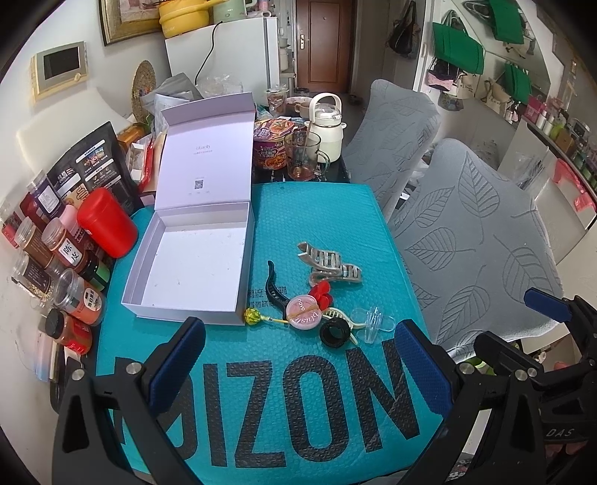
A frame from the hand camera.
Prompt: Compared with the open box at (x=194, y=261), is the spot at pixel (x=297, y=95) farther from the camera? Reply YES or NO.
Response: YES

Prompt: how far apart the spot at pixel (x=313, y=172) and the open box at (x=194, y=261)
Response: 13.8 inches

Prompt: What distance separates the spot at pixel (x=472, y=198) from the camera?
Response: 14.1 inches

